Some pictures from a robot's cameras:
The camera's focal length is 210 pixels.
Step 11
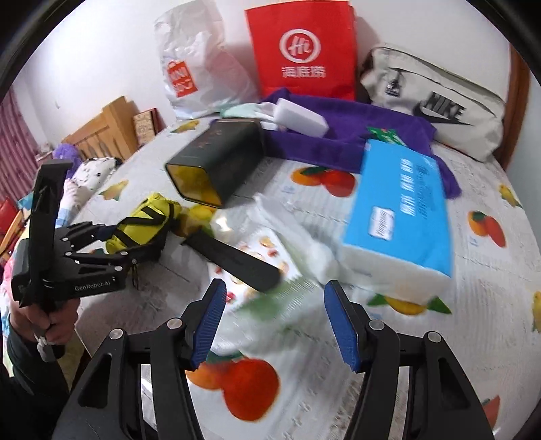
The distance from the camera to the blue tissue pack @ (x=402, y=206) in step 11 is 135mm.
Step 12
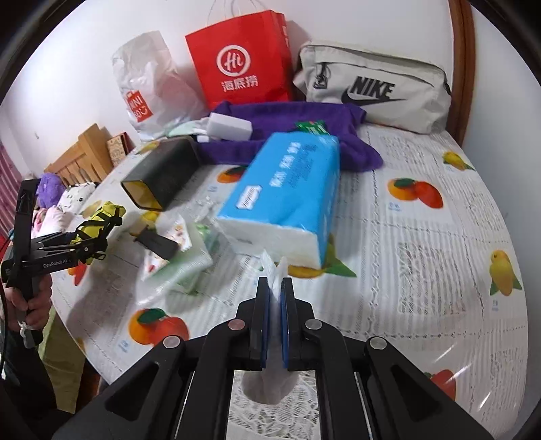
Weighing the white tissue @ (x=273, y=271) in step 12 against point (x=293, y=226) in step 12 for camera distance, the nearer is the white tissue @ (x=273, y=271) in step 12.
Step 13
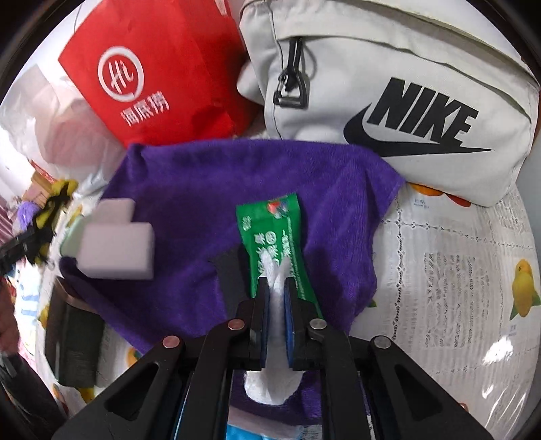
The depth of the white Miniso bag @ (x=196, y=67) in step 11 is 333mm.
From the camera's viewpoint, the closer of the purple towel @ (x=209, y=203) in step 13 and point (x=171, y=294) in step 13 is point (x=171, y=294) in step 13.
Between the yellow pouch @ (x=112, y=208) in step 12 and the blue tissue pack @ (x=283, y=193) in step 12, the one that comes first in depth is the blue tissue pack.
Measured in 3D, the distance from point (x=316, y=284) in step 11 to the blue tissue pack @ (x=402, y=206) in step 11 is 87mm.
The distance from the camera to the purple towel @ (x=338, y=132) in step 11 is 322mm.
